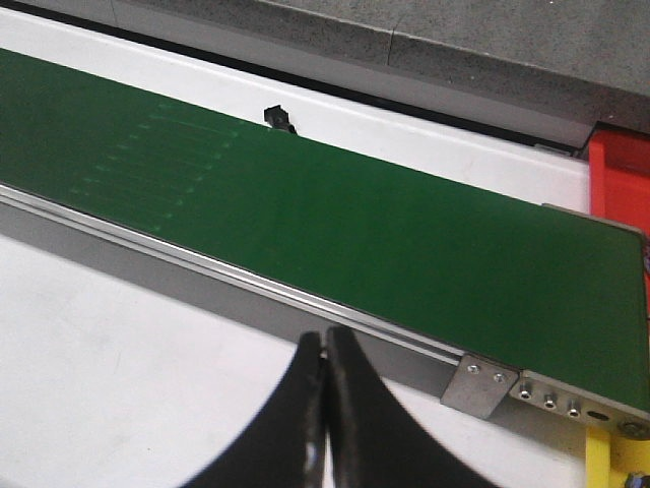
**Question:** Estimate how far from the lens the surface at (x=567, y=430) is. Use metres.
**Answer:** 0.347

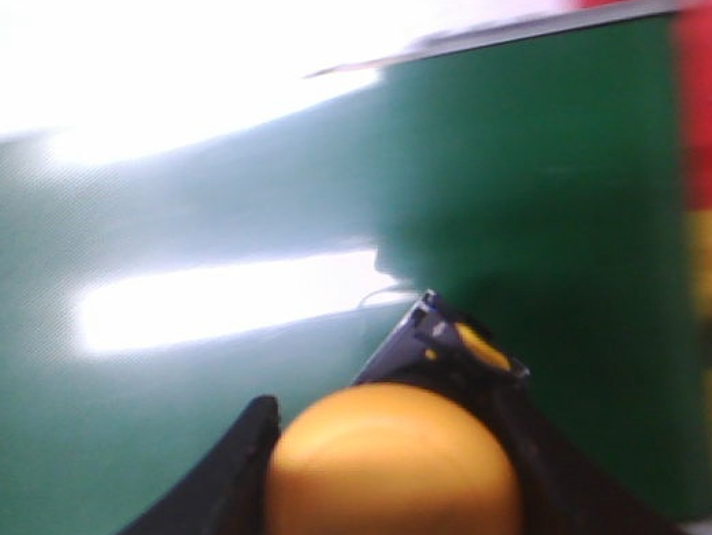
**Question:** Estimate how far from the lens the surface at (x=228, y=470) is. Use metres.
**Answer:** 0.088

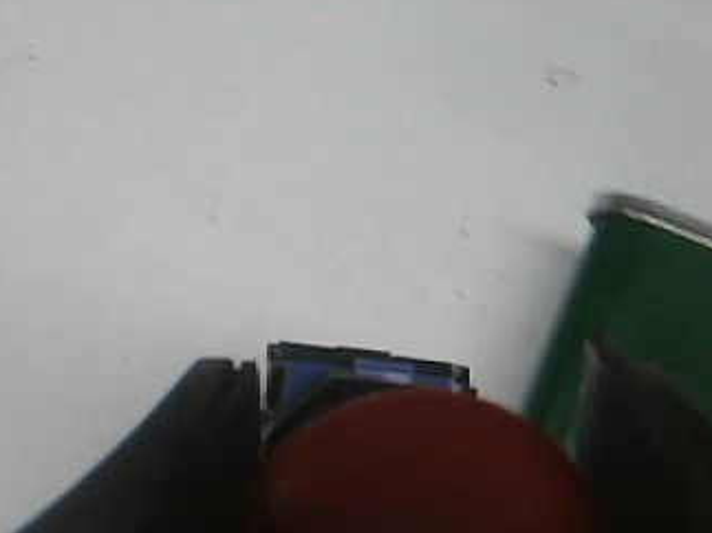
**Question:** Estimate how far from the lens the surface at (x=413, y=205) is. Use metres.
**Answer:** 0.301

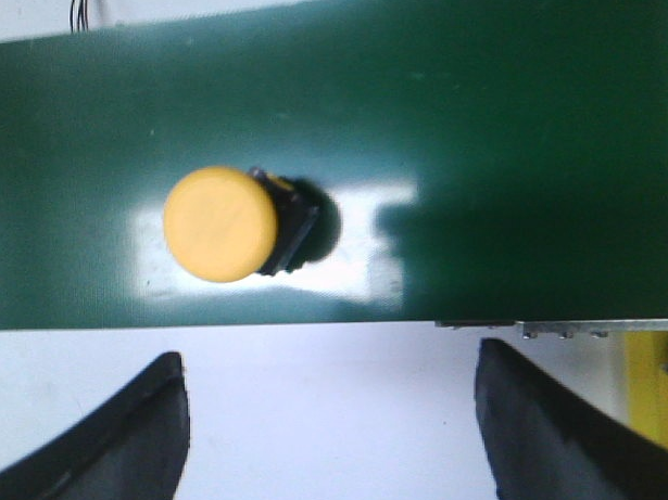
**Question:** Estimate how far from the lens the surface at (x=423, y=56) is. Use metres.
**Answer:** 0.229

